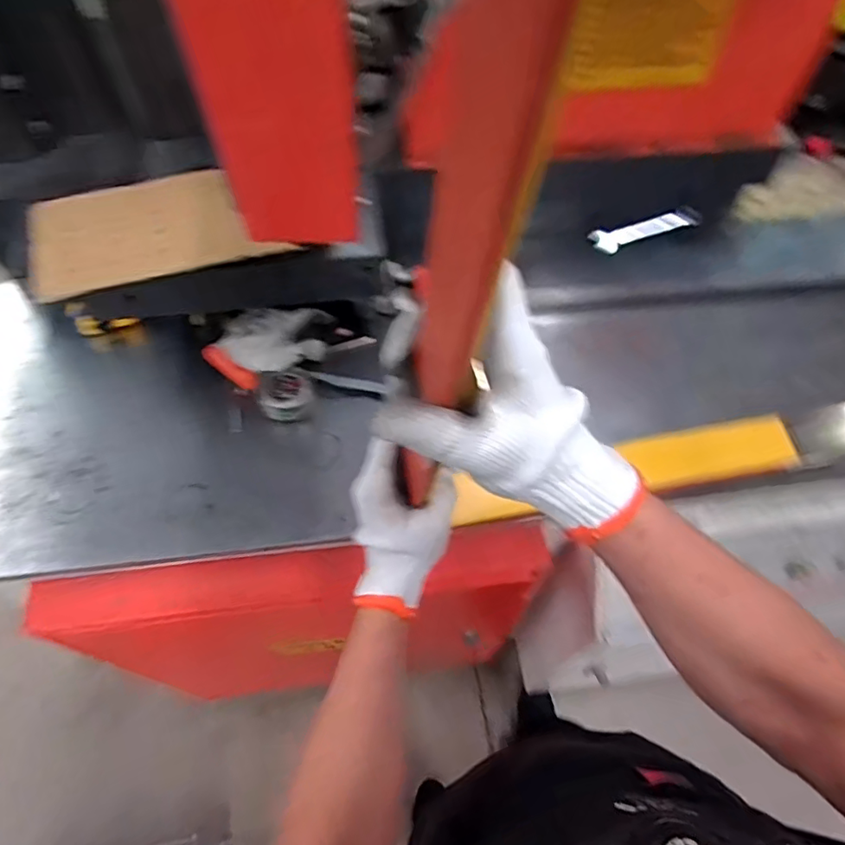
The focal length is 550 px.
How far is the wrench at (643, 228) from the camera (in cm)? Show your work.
Opposite edges: (591, 245), (700, 218)
Physical size across the line of sight ~ 17.6 cm
Size in the image = sqrt((700 - 591)**2 + (245 - 218)**2) = 112 px
Distance from the camera = focal length * physical size / size in the image = 550 * 17.6 / 112 = 86.4 cm
